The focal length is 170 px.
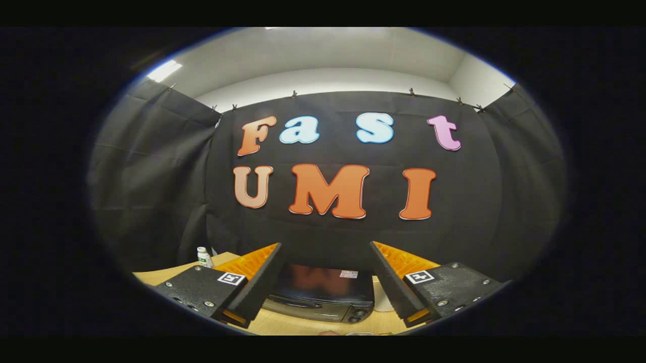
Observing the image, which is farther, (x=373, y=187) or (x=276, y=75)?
(x=276, y=75)

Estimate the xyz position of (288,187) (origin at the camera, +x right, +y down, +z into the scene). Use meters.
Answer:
(-0.202, -0.003, 0.849)

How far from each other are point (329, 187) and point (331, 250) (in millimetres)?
373

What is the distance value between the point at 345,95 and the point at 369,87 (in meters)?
0.758

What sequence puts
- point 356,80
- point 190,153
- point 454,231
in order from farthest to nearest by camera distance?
point 356,80, point 190,153, point 454,231

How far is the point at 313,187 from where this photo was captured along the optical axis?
0.815 m

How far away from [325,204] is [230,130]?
0.904m

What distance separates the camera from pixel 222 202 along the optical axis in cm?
96.8

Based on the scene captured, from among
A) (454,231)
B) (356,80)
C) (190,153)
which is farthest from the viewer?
(356,80)

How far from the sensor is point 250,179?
913 millimetres

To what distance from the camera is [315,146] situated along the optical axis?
2.700 ft

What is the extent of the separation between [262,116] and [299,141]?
1.174 ft

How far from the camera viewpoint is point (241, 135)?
3.096 ft

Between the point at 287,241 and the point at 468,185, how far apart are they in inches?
41.19

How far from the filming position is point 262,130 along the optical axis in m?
0.914

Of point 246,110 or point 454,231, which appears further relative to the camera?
point 246,110

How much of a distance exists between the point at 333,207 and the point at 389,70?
1783 mm

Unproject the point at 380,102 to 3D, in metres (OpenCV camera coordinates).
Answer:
(0.293, -0.539, 0.751)

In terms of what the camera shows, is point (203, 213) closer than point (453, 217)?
No

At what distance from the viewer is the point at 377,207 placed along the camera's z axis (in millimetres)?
745

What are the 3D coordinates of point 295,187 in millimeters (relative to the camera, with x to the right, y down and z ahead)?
(-159, -6, 839)

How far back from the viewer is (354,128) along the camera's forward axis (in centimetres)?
77.9

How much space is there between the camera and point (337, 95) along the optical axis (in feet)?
2.645
